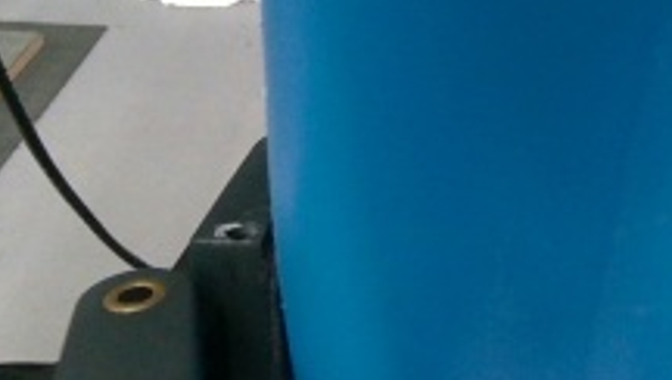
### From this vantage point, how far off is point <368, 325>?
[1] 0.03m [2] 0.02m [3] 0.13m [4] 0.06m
4

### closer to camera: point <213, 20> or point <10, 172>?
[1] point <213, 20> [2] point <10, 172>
2

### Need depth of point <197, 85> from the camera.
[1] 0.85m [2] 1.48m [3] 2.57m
2

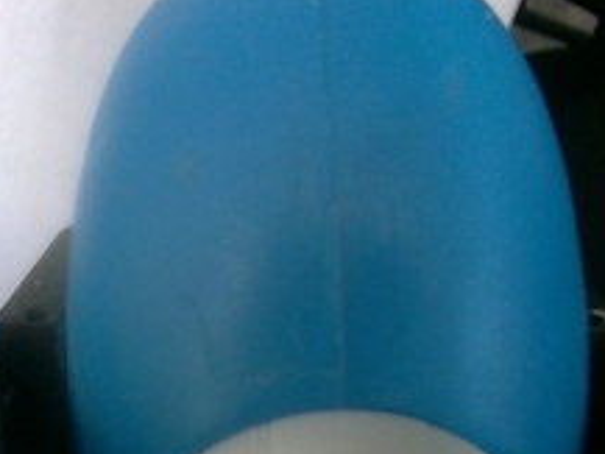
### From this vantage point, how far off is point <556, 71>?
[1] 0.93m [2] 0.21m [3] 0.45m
3

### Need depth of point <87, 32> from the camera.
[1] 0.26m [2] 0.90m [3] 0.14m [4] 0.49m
1

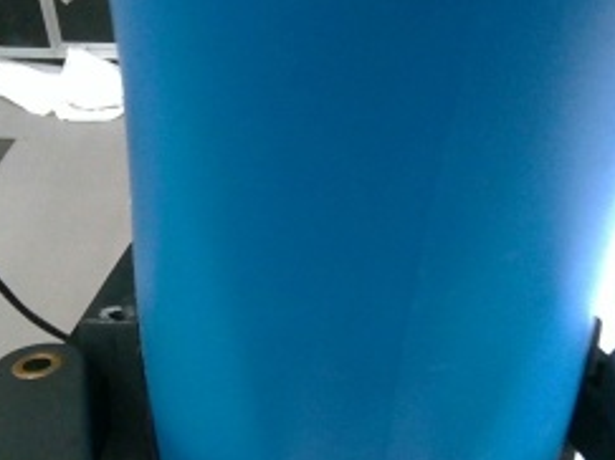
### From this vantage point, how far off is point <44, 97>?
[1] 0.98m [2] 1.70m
2

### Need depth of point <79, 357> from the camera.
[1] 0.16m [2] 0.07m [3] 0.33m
2

